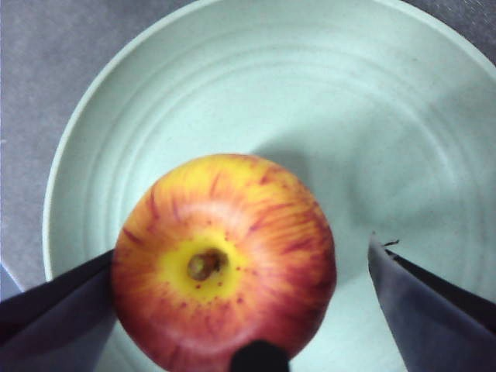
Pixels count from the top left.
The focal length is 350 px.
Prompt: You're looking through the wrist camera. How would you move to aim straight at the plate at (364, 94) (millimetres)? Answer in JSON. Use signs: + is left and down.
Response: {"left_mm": -46, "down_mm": -55}

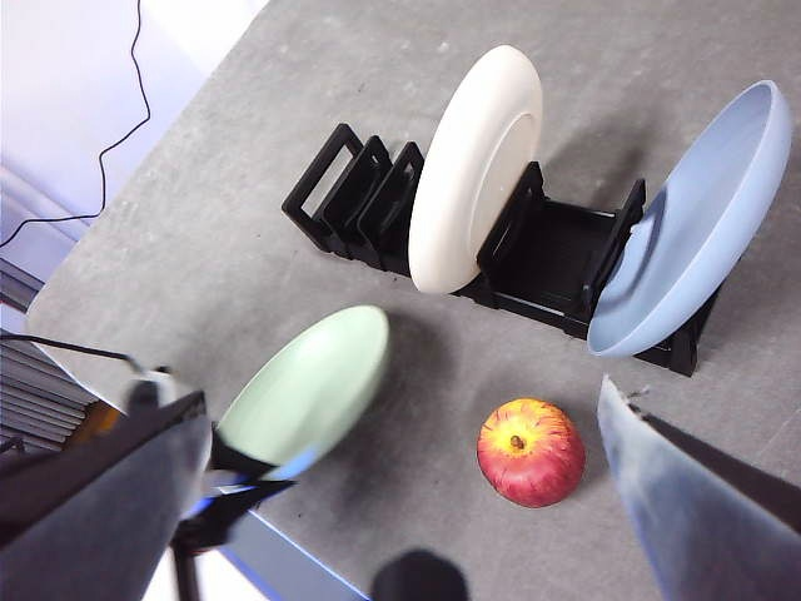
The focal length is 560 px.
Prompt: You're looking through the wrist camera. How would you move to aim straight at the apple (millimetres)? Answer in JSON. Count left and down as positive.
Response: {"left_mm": -80, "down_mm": 159}

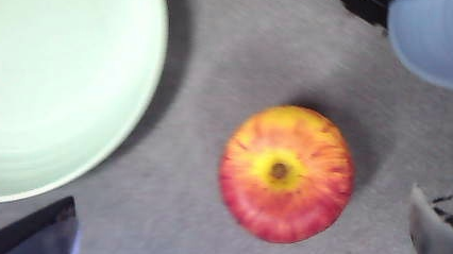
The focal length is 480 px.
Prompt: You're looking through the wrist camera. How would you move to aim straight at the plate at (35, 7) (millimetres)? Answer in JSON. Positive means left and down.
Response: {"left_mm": 138, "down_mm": -26}

